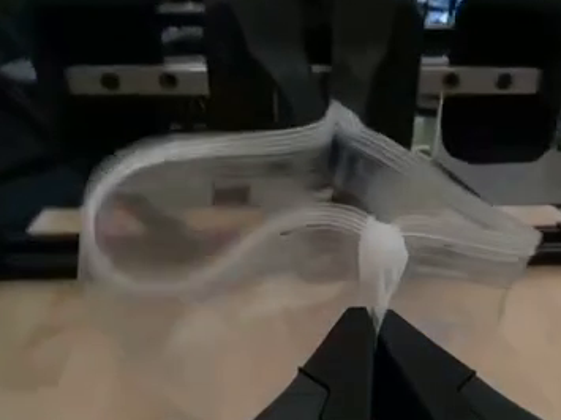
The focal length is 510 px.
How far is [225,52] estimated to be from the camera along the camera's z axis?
0.170m

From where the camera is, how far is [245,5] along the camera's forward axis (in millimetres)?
165

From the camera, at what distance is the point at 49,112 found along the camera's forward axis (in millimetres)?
188

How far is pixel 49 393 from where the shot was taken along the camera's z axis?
39.8 centimetres

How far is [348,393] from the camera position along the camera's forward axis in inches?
2.57

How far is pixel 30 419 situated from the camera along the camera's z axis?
37.4 centimetres

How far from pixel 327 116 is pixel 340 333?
5.5 centimetres

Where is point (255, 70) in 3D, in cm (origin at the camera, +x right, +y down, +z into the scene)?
(-0.7, -4.3, 16.1)

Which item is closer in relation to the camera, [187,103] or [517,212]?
[187,103]

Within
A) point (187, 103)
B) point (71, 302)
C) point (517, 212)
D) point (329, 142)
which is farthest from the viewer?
point (517, 212)

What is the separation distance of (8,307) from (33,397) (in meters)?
0.142

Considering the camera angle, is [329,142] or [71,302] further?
[71,302]

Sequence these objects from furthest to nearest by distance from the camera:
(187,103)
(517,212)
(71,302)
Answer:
1. (517,212)
2. (71,302)
3. (187,103)

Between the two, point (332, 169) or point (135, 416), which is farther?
point (135, 416)

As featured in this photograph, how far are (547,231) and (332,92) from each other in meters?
0.617

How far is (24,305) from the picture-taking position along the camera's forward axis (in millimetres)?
509

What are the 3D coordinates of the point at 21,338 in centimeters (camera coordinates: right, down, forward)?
(-22.7, 11.4, 45.9)

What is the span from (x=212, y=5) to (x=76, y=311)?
408 mm

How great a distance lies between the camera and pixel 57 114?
0.189 meters

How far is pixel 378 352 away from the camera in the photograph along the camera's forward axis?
0.082 m

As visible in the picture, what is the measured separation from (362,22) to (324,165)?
0.063 meters

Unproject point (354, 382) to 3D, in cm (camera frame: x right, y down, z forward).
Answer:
(1.0, 2.4, 6.8)

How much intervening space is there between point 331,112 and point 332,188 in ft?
0.063
